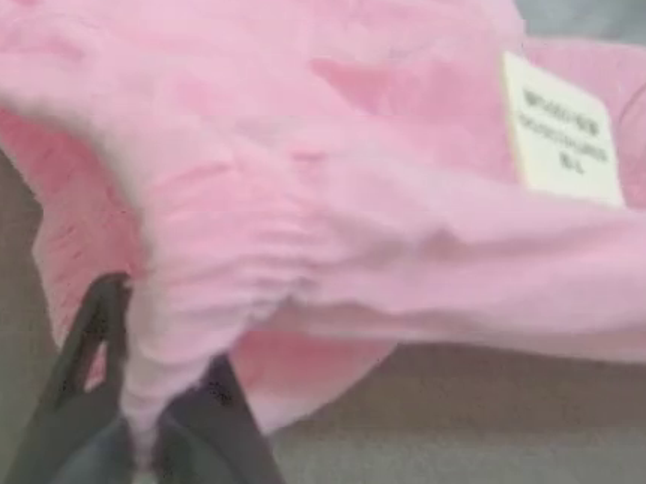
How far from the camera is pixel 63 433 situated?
0.242 ft

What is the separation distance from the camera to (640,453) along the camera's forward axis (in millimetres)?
228

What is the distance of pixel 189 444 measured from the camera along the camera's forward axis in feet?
0.248

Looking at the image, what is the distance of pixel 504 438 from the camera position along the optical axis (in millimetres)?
207

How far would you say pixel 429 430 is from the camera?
0.197 m

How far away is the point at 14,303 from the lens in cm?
16.0
